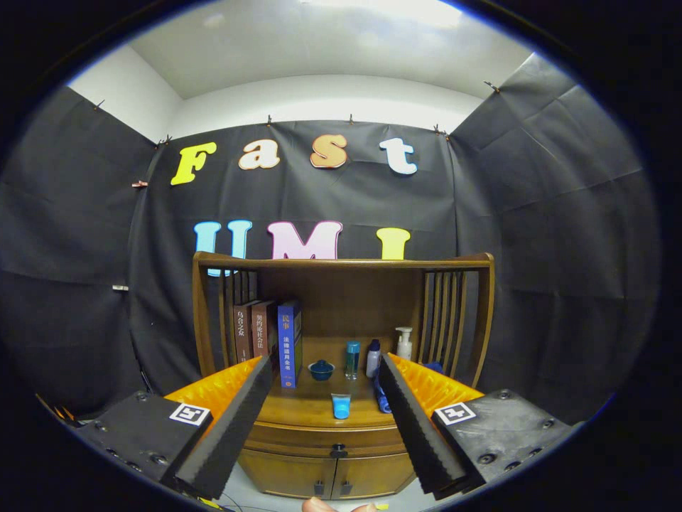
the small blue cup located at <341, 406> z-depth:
410 mm
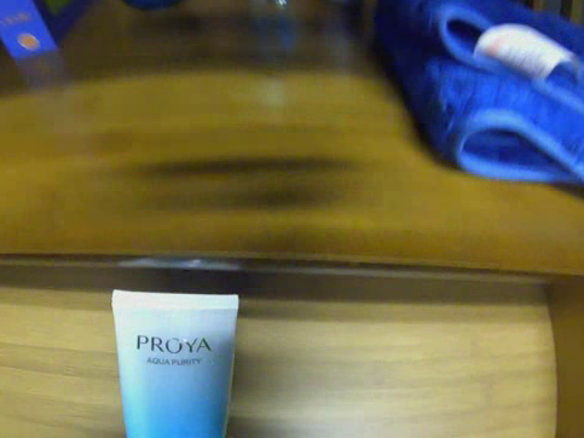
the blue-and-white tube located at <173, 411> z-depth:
94 mm
